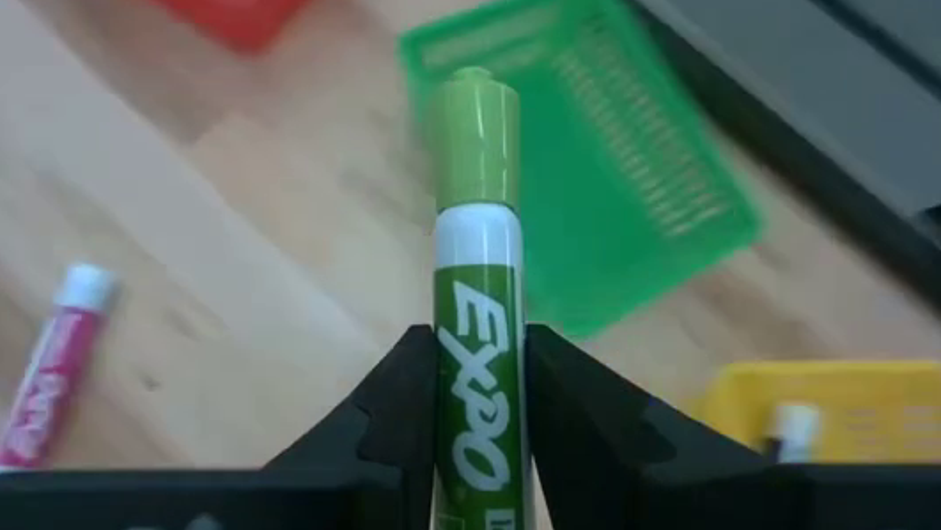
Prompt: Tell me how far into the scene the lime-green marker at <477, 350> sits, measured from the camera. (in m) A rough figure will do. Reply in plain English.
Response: From the viewpoint of this photo, the lime-green marker at <477, 350> is 0.09 metres away.

